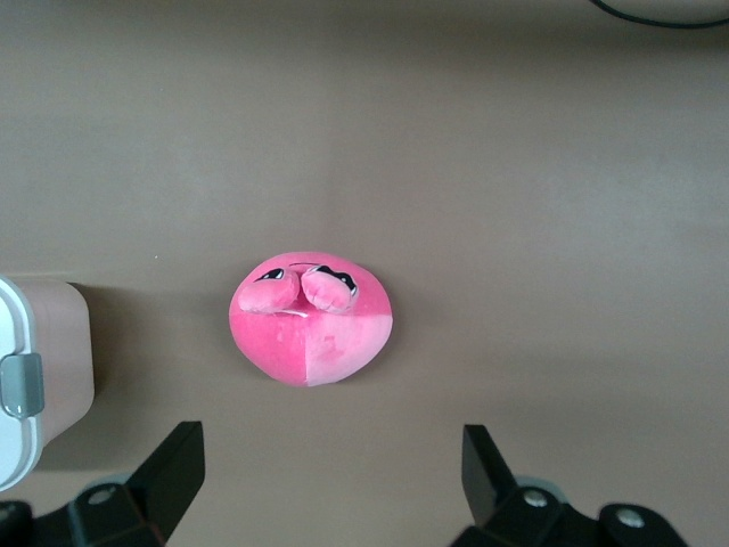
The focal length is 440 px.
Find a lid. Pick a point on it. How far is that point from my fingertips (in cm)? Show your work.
Where the fingertips would meet: at (338, 435), depth ≈ 16.4 cm
Lid: at (21, 365), depth ≈ 43.2 cm
Forward = object depth − fingertip depth = 43.2 − 16.4 = 26.8 cm
Right of the fingertips ≈ -33.2 cm
Down from the fingertips ≈ 2.9 cm
Total distance = √(forward² + right² + down²) = √(26.8² + (-33.2)² + 2.9²) = 42.8 cm
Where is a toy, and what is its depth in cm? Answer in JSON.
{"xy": [310, 316], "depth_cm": 44.3}
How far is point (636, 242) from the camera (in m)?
0.574
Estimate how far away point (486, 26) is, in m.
0.562
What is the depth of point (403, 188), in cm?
57.6
